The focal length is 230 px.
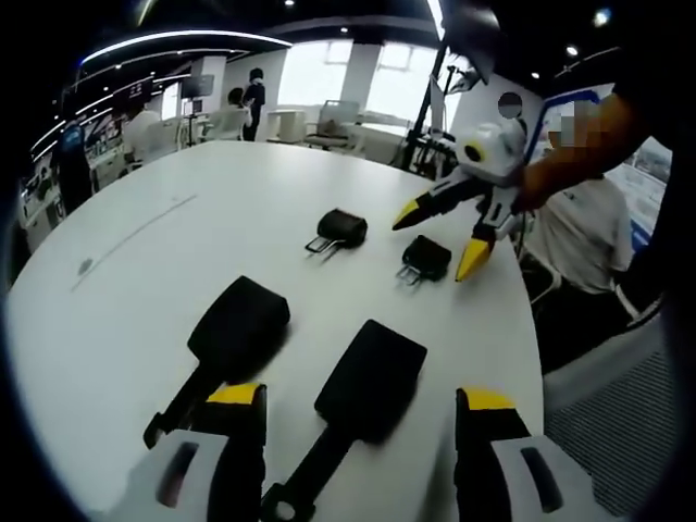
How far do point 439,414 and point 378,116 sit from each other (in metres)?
4.304

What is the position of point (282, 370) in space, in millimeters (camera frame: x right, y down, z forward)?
(-55, 64, 150)

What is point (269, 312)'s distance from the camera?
0.150 m

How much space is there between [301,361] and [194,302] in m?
0.118

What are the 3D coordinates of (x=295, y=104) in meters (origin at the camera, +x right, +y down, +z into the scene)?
(-1.382, -3.815, 3.773)

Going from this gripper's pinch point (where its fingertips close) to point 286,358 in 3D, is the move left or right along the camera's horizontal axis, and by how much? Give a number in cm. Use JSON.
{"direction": "left", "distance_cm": 5.7}

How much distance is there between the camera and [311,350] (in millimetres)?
167

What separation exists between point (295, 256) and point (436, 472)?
0.240 meters

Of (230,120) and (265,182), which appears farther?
(230,120)

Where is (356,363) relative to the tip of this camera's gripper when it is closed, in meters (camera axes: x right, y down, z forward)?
(-0.005, -0.008, 0.019)

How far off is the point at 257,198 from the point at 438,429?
1.270 ft

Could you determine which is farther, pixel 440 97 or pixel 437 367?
pixel 440 97

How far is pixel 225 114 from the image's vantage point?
1845mm

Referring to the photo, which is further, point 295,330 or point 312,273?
point 312,273

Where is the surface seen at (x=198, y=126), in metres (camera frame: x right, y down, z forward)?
(-2.328, -2.239, 2.152)

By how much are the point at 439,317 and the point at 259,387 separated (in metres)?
0.176

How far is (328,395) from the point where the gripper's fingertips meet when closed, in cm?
2.3

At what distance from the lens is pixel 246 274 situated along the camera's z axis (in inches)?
8.31

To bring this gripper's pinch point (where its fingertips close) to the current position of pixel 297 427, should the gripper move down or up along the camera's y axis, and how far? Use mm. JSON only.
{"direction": "down", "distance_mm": 36}

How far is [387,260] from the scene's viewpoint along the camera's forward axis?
0.267m

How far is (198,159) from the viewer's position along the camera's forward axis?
505 millimetres

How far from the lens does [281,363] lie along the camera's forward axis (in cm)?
15.4

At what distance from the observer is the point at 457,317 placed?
219mm

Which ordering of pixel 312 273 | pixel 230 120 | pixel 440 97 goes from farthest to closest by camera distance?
pixel 230 120, pixel 440 97, pixel 312 273

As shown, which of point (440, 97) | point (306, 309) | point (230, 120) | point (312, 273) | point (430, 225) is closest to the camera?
point (306, 309)

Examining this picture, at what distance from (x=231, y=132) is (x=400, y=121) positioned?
2.761m

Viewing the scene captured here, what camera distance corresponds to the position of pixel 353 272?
241mm
